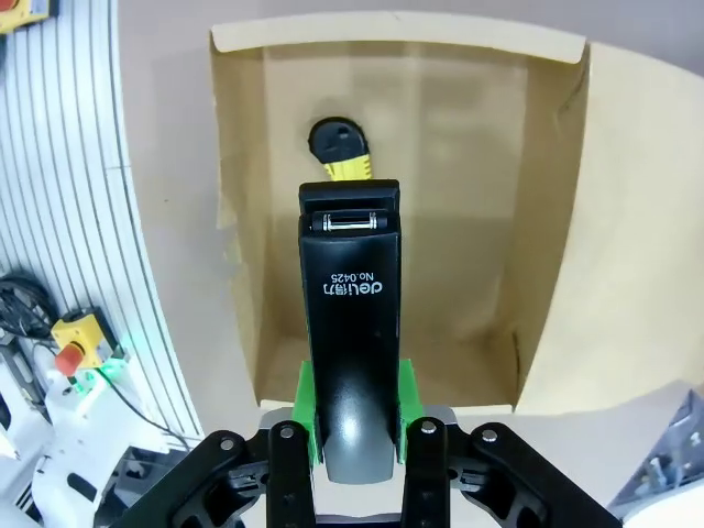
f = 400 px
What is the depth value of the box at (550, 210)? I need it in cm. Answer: The camera sees the box at (550, 210) at a depth of 21.3 centimetres.
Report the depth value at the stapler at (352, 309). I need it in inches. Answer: Along the camera's viewing axis, the stapler at (352, 309) is 4.4 inches out.
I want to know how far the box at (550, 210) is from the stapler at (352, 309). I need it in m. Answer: A string stretched from the box at (550, 210) to the stapler at (352, 309) would measure 0.161 metres.
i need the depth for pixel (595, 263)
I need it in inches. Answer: Pixel (595, 263) appears at a camera distance of 7.7 inches.
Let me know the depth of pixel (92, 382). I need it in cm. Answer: The camera sees pixel (92, 382) at a depth of 54.1 centimetres.
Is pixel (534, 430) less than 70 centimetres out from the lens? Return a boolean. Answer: true
